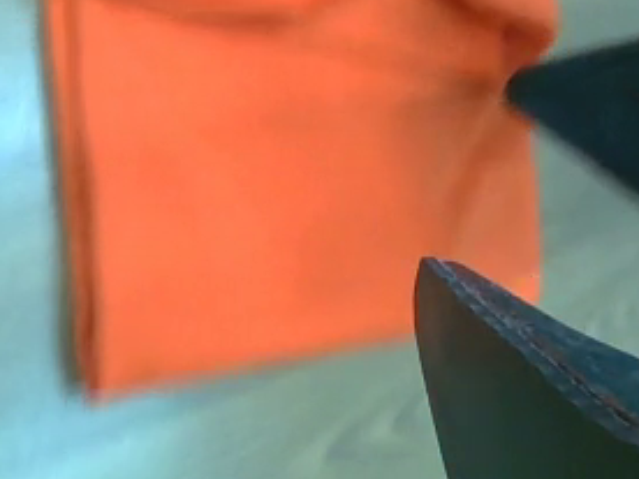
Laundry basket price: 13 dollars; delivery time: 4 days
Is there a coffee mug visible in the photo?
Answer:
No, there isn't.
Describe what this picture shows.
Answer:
A folded orange cloth lies on a pale, greyish surface, with two dark gripper fingers reaching in from the right.
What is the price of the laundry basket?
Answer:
13 dollars
Please tell me the depth of the point at [322, 170] as seen from the camera. (Unit: millimetres) A rough figure will do.
Answer:
The range from the camera to the point at [322, 170] is 321 millimeters.
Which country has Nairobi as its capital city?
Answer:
Kenya
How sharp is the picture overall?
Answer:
It is quite blurry, with soft edges across most of the scene.
